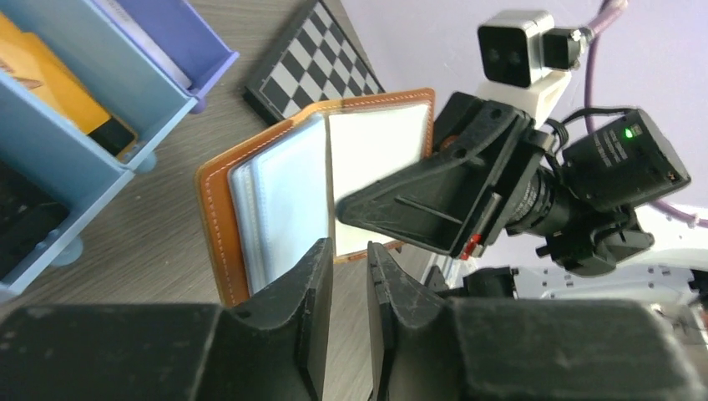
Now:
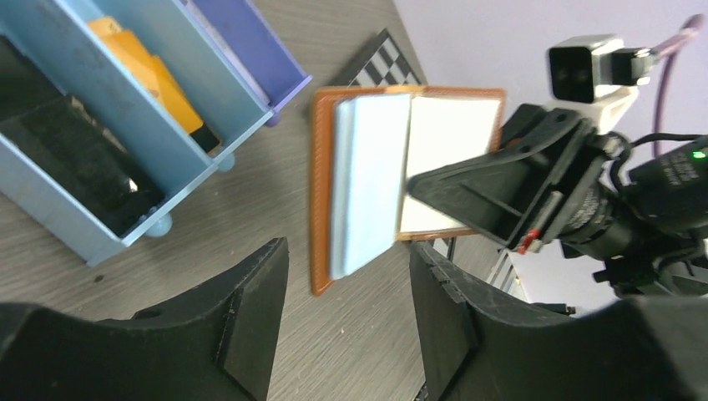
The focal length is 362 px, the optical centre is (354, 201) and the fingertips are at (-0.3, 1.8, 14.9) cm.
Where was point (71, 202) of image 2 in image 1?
out of view
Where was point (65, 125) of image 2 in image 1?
out of view
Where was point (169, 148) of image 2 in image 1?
[61, 153]
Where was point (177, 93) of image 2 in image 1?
[69, 80]
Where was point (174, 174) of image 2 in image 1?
[77, 184]
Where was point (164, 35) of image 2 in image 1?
[40, 6]
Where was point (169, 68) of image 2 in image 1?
[52, 48]
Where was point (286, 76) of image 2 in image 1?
[209, 52]
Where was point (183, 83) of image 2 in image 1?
[76, 67]
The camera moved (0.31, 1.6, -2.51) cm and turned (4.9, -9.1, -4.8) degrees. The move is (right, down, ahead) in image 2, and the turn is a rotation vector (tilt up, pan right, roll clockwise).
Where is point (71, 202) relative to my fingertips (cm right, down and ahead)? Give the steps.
Match in image 1: out of view, so can't triangulate
Depth by eye ≈ 17.8 cm
Right of the camera ≈ -14.1 cm
Down from the camera ≈ 0.1 cm
From the fingertips = (right, down, depth) − fingertips = (-14.1, 0.1, 17.8) − (-0.3, 1.8, 14.9) = (-13.8, -1.7, 2.9) cm
Is that point where the fingertips would close? no
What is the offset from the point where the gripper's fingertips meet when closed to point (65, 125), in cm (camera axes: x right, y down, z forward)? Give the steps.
Match in image 1: out of view, so can't triangulate
Depth by eye ≈ 21.8 cm
Right of the camera ≈ -17.7 cm
Down from the camera ≈ -4.6 cm
From the fingertips = (right, down, depth) − fingertips = (-17.7, -4.6, 21.8) − (-0.3, 1.8, 14.9) = (-17.4, -6.4, 6.9) cm
Is that point where the fingertips would close? no
